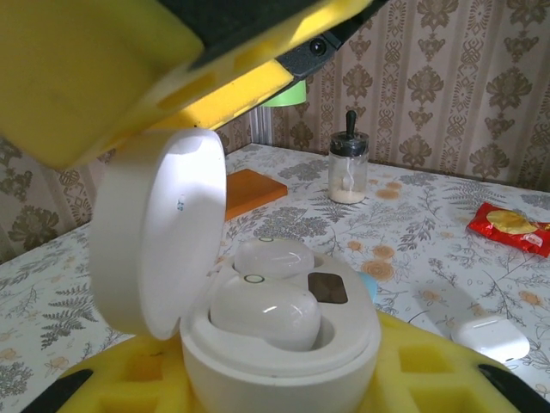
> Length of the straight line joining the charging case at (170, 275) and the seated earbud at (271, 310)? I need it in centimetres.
Measured in 3D, the distance from the charging case at (170, 275) to the seated earbud at (271, 310) is 2.5 centimetres.
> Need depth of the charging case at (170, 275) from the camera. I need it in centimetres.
From where the picture was taken, the charging case at (170, 275) is about 6.9 centimetres away.
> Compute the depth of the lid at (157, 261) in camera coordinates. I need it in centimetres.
The z-distance from the camera to the lid at (157, 261) is 6.5 centimetres.
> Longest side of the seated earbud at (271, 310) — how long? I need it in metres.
End to end, the seated earbud at (271, 310) spans about 0.020 metres.
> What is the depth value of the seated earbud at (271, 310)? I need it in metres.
Measured from the camera, the seated earbud at (271, 310) is 0.057 metres away.
